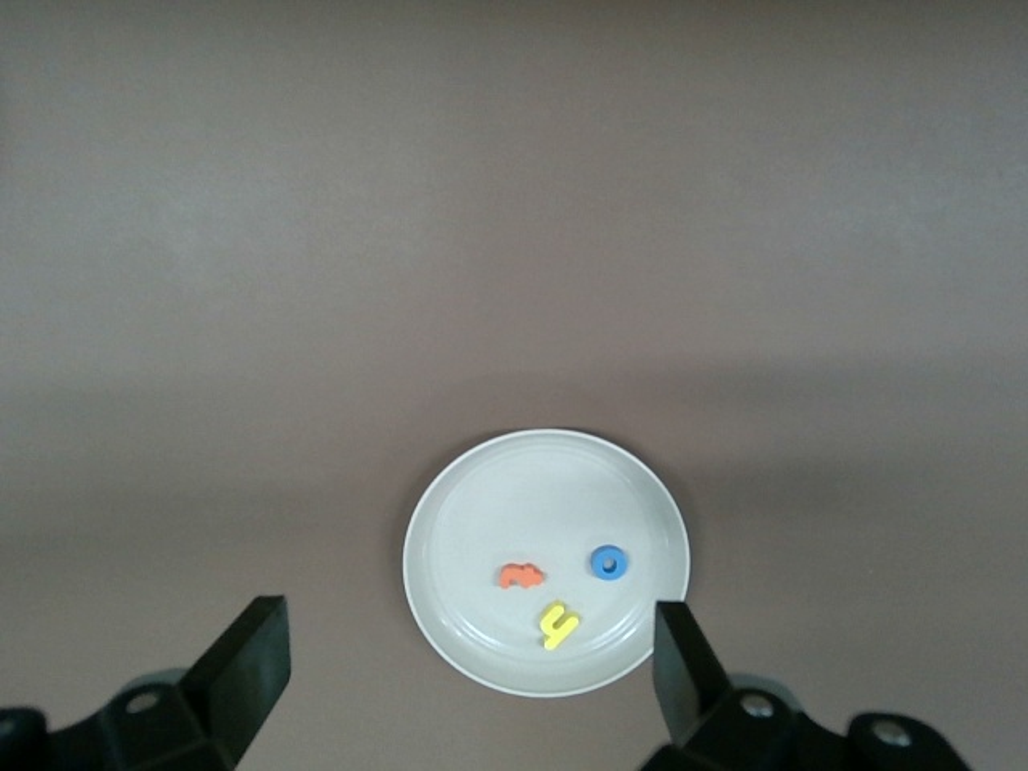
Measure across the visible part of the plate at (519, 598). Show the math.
True size ≈ 19.9 cm
Opposite edges: (474, 680), (612, 444)
Apparent size = sqrt((612 - 474)^2 + (680 - 444)^2) = 273 px
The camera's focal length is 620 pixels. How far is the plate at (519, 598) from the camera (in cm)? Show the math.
Depth = focal length * true size / apparent size = 620 * 19.9 / 273 = 45.2 cm
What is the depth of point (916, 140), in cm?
40.3
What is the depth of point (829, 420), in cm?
43.4
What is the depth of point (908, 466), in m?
0.44
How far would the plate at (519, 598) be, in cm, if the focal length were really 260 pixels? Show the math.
Depth = focal length * true size / apparent size = 260 * 19.9 / 273 = 19.0 cm
